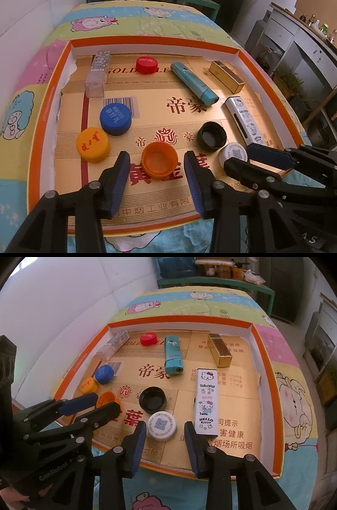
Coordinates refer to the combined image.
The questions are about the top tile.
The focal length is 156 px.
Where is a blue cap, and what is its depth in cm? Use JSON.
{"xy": [115, 119], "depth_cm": 13.4}
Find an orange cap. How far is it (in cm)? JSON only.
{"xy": [160, 162], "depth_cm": 12.7}
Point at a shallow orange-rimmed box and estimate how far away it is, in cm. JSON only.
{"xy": [45, 100], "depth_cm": 11.8}
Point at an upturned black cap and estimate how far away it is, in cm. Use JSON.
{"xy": [211, 135], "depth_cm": 15.2}
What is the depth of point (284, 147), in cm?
17.0
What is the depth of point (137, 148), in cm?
13.8
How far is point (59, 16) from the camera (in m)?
0.31
